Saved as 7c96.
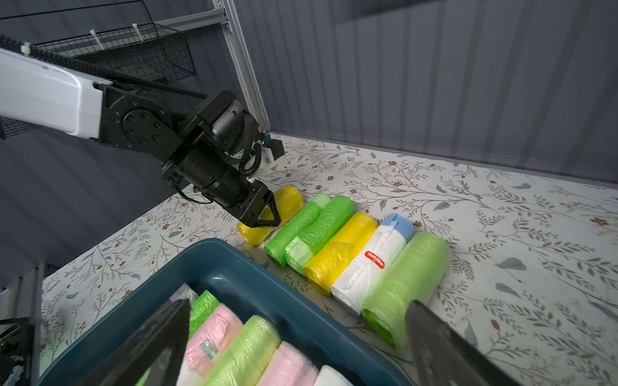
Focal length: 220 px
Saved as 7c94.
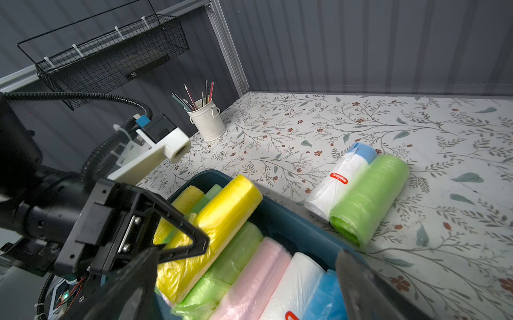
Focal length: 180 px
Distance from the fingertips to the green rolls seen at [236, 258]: 17 cm.
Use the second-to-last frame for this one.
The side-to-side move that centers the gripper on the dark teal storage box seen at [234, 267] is 10 cm left.
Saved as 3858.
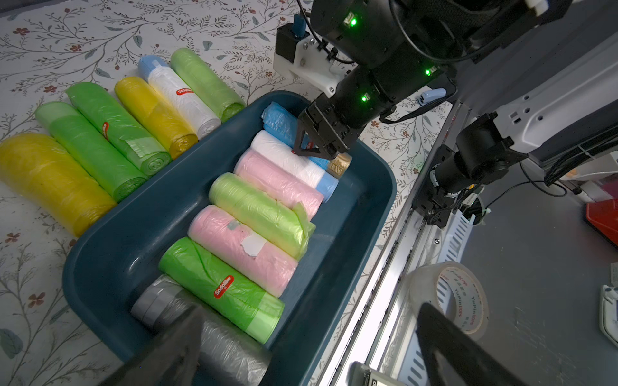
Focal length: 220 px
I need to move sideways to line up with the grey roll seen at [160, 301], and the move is 15 cm left.
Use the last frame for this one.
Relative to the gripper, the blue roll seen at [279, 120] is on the left.
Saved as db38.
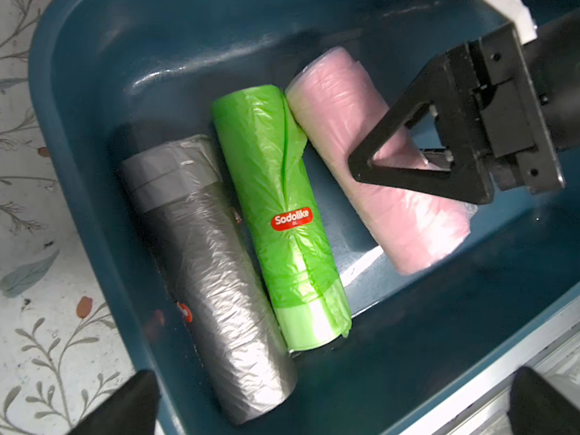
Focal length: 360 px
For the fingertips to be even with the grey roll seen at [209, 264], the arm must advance 9 cm.
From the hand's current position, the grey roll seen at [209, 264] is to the left.
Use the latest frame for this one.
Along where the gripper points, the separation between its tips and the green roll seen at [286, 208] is 11 cm.
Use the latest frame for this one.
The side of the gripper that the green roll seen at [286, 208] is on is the left.
